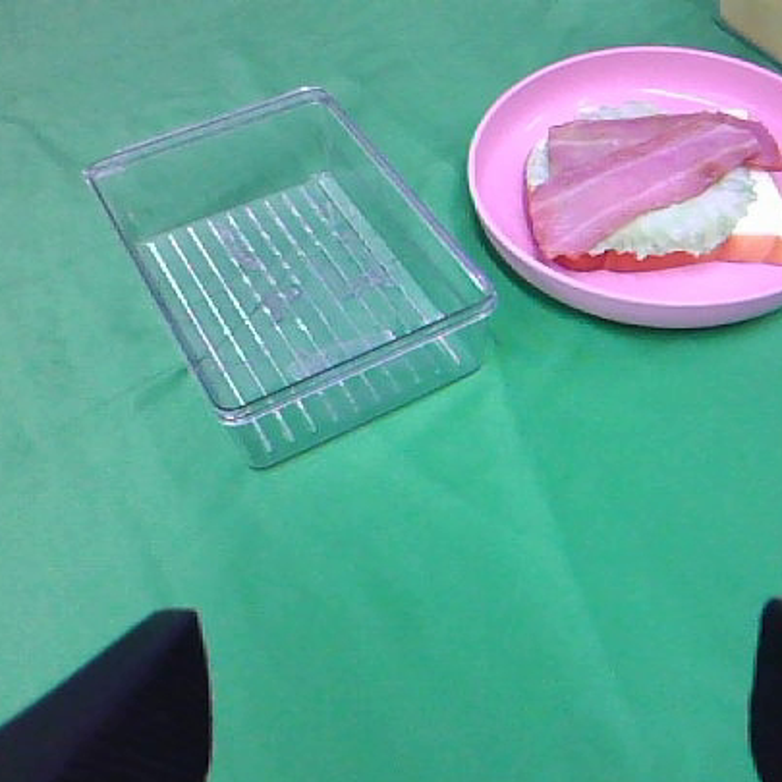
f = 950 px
### Before the grasp: does the sandwich @ column 638, row 188 fit within a 9 in grip aperture?
1: No
2: Yes
2

### Give the depth of the sandwich @ column 638, row 188 relative to the camera.
1: 19.3 in
2: 11.0 in
1

